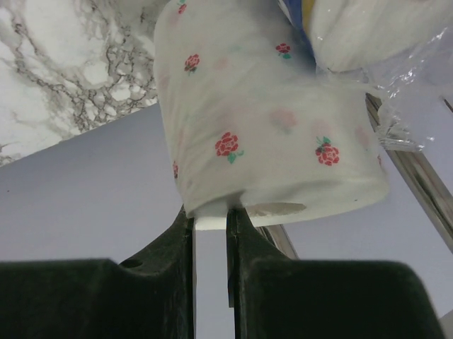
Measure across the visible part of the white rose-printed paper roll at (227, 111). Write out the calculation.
True span ≈ 8.9 cm
Edge pixels: (164, 125), (344, 88)
Span in pixels = √((344 - 164)² + (125 - 88)²) = 184 px
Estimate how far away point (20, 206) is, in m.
0.377
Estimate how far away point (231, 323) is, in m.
0.325
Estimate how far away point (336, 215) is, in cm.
35.0
